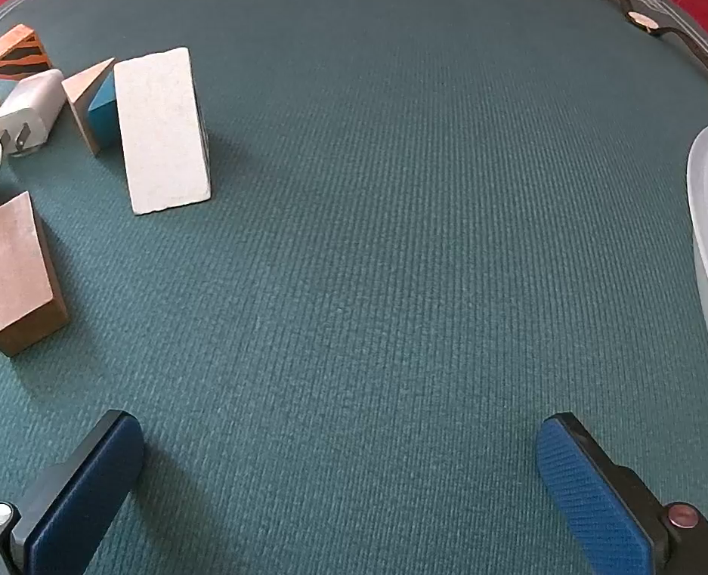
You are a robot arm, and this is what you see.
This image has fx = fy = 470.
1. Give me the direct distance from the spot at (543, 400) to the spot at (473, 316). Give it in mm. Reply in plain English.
Going straight from the spot at (543, 400) to the spot at (473, 316) covers 32mm.
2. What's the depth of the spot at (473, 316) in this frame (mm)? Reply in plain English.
The distance from the camera to the spot at (473, 316) is 135mm.
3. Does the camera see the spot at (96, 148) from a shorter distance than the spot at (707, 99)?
yes
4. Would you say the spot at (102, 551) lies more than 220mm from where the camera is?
no
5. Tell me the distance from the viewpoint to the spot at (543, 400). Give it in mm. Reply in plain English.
In camera coordinates, the spot at (543, 400) has a depth of 119mm.
